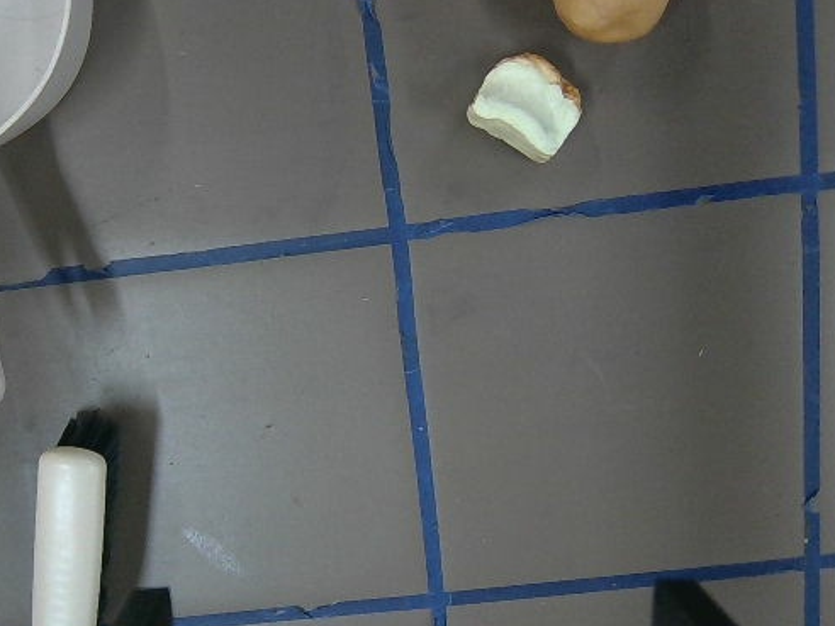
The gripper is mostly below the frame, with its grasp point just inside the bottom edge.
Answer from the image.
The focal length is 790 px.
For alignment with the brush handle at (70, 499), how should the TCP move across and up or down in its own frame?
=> 6.7 inches left, then 3.0 inches down
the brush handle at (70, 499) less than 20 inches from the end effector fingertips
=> yes
